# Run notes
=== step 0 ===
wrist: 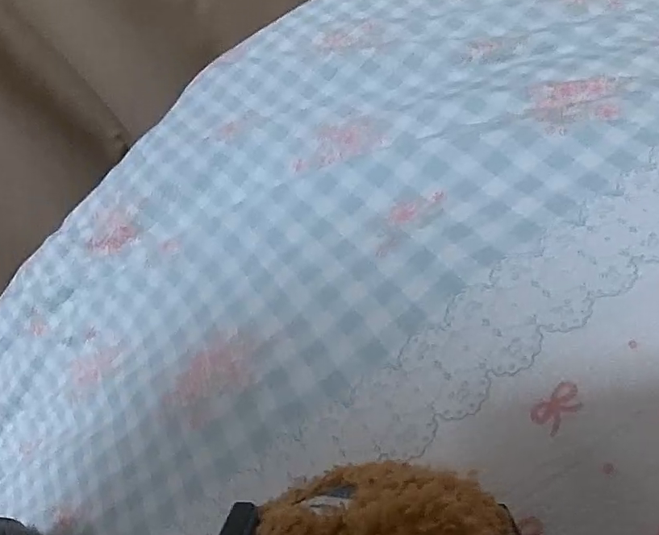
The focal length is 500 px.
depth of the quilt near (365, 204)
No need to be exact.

Looks like 223 mm.

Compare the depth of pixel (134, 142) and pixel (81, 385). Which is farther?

Pixel (134, 142) is more distant.

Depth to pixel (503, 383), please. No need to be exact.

About 138 mm from the camera.

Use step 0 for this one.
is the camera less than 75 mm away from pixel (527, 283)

No

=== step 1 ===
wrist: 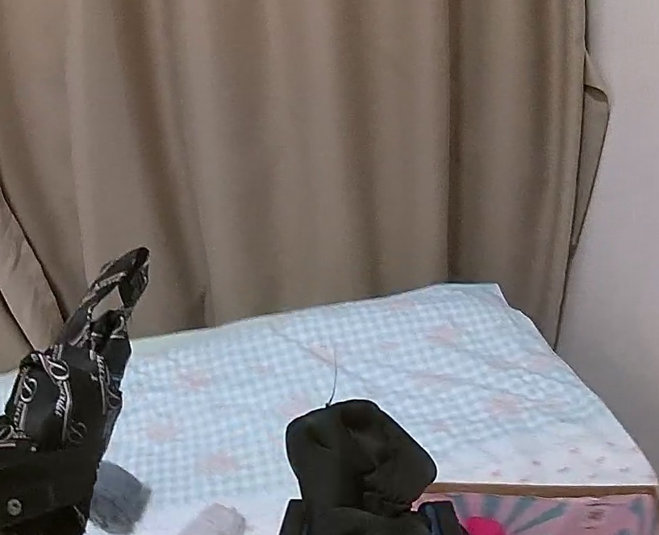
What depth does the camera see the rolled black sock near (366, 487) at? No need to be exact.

I'd say 111 mm.

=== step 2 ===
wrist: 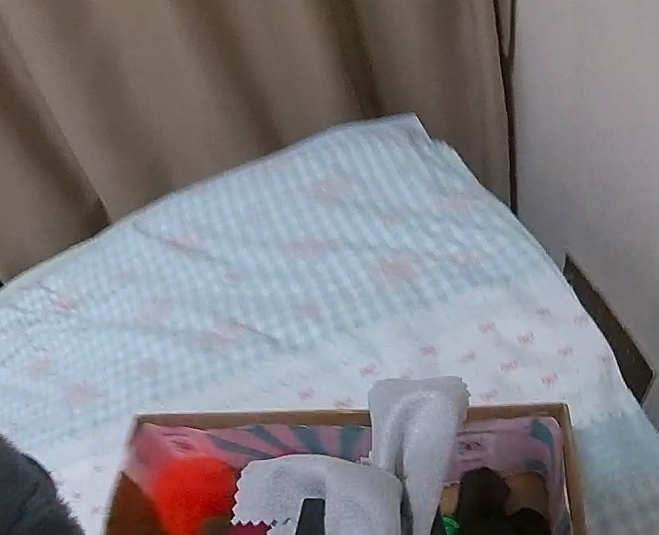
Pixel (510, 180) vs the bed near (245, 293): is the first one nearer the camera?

No

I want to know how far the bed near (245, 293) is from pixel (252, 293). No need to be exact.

Close to 9 mm.

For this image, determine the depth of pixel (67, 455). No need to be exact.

Roughly 470 mm from the viewpoint.

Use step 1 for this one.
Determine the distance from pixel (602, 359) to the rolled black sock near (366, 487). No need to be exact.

About 880 mm, straight-line.

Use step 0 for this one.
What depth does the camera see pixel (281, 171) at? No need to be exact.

272 mm or so.

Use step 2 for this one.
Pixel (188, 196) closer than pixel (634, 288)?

No

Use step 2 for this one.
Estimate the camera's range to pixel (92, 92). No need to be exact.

About 682 mm.

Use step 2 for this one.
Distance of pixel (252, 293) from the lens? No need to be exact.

549 mm, roughly.

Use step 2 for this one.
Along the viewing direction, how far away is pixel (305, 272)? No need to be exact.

About 548 mm.

